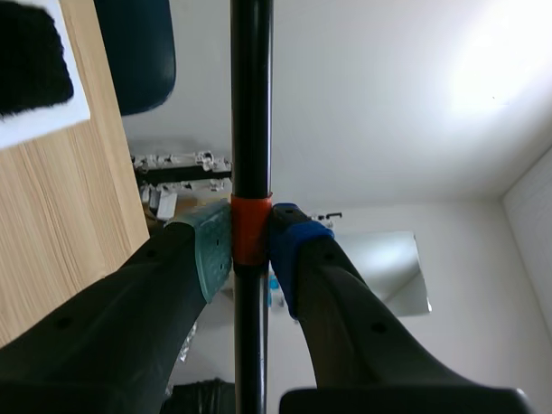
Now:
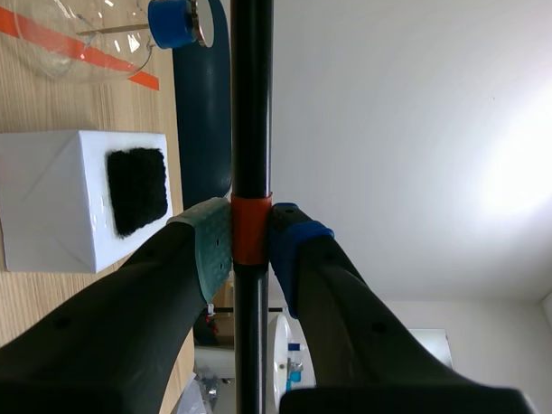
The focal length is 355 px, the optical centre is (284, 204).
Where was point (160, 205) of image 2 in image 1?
[60, 85]
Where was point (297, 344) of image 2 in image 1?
hidden
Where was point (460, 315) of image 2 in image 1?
[426, 216]
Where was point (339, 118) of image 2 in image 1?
[300, 11]
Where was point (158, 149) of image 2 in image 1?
[44, 9]
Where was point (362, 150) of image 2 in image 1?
[327, 48]
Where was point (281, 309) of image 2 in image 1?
hidden
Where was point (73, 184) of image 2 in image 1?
out of view
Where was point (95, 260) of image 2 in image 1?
out of view
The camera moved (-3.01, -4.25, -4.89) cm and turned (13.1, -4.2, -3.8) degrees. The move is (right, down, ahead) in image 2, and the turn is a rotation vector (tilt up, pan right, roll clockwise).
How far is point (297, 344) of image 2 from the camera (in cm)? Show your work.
Match in image 1: hidden, so can't triangulate
Depth ≈ 245.2 cm
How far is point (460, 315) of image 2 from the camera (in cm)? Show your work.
Match in image 1: (426, 216)
Lens distortion: small
Corrected for the turn = (426, 216) rotated by (-13.1, 4.2, 3.8) degrees = (459, 312)
Disparity in y = 312 - 315 = -3 px, too small to triangulate
Depth ≈ 252.5 cm
